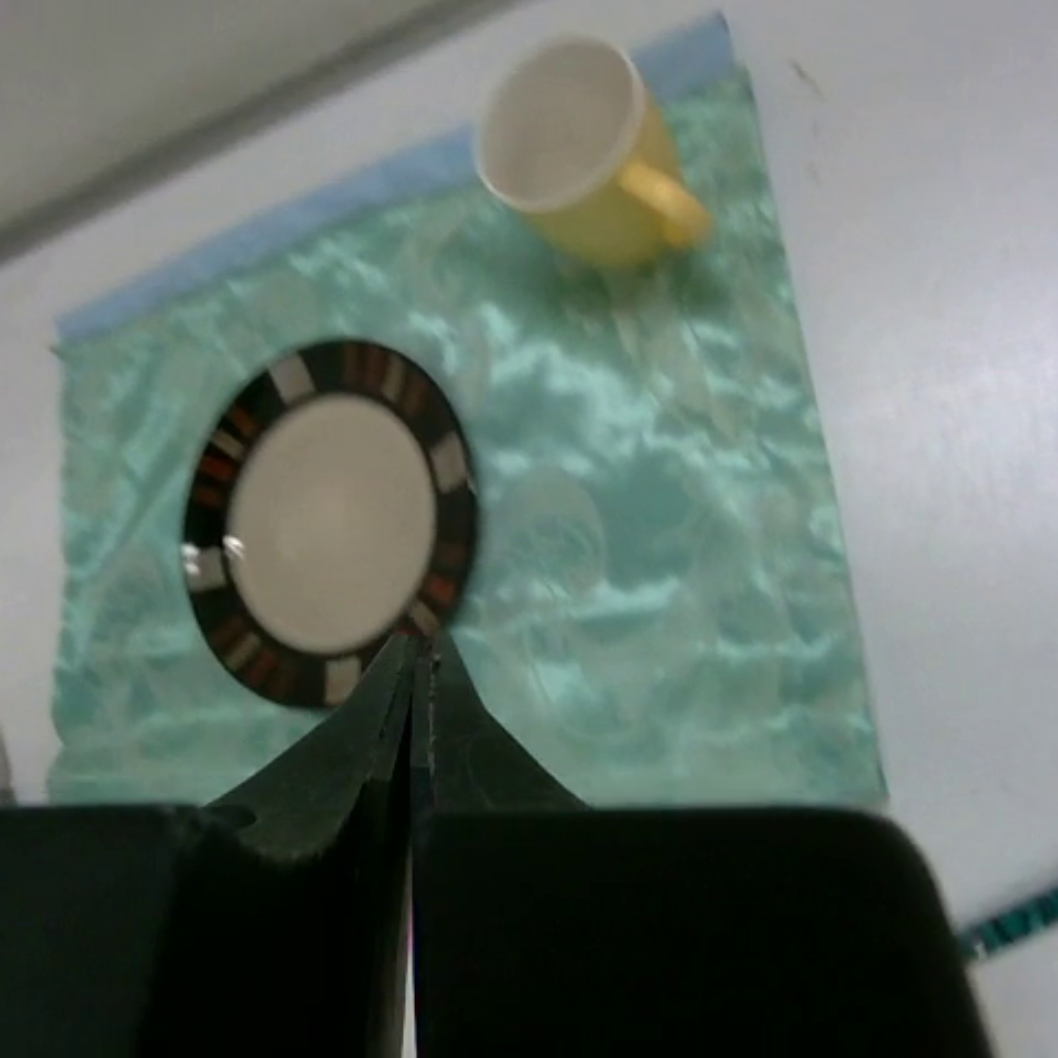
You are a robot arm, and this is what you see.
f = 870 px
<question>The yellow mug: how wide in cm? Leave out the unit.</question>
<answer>7.6</answer>
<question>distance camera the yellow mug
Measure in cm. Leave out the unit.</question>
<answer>41.1</answer>
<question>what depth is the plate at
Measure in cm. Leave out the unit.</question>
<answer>53.4</answer>
